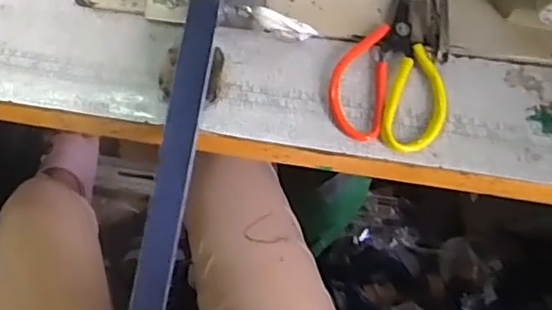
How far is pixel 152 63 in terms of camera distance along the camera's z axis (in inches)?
19.46

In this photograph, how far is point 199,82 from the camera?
45.6 centimetres

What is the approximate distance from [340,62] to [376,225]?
2.249 ft

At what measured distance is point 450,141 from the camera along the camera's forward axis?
20.06 inches

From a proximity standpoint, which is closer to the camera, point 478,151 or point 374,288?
point 478,151

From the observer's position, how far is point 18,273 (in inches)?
22.65

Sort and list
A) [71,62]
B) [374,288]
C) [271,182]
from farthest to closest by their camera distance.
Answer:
[374,288] > [271,182] > [71,62]

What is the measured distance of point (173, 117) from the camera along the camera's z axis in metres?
0.45

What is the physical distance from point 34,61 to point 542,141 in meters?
0.42

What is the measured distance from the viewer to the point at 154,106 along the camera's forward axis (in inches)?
19.06

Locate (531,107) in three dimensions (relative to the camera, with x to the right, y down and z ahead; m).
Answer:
(0.201, -0.042, 0.526)

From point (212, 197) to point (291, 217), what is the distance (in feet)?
0.28

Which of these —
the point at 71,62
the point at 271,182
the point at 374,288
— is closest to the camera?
the point at 71,62

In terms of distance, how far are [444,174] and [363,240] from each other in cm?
66.6

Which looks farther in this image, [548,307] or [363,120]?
[548,307]

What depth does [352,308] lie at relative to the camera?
3.544ft

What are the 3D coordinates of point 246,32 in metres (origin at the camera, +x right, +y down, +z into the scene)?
(-0.026, -0.108, 0.513)

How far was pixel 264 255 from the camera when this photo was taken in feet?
2.00

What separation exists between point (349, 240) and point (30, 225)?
668 mm

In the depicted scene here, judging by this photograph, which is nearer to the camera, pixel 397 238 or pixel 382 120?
pixel 382 120

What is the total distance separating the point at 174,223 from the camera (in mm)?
437

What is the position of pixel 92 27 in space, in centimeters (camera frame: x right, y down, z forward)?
(-16.1, -11.2, 49.4)

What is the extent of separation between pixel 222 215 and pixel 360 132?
7.48 inches
